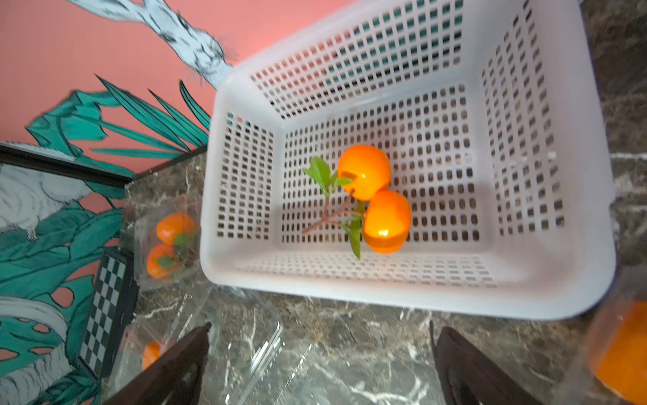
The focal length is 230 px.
### Of the container at 455,83 and the orange at 365,165, which is nearer to your fingertips?
the orange

